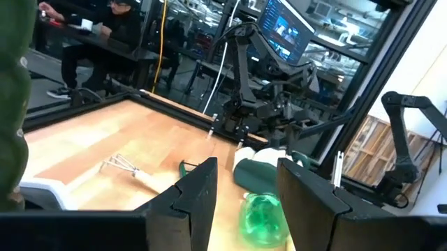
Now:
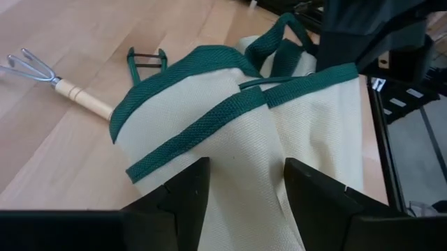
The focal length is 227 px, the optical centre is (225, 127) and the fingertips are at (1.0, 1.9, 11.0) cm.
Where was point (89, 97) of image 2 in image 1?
[155, 181]
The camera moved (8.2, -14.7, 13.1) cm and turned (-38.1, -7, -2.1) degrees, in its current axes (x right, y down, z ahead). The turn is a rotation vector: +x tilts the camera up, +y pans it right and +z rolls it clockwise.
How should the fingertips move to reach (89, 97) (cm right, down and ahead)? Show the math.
In image 1: (155, 181)
Lens distortion: small
Without the rotation = (155, 181) rotated by (38.1, 7, 2.1) degrees = (182, 21)
Parallax in x = 182 - 89 = 93 px
Pixels from centre = 182 - 225 = -43 px
Depth = (focal length · move right - pixels from centre · move ahead) / parallax = (227 · 8.2 - (-43) · 13.1) / 93 = (1861.4 - (-563.3)) / 93 = 2424.7 / 93 = 26.1 cm
Right of the camera ≈ -15.9 cm
Down from the camera ≈ -3.5 cm
From the fingertips = (right, down, depth) - fingertips = (-15.9, -3.5, 26.1) - (1.0, 1.9, 11.0) = (-16.9, -5.4, 15.1) cm
Between the fingers? no
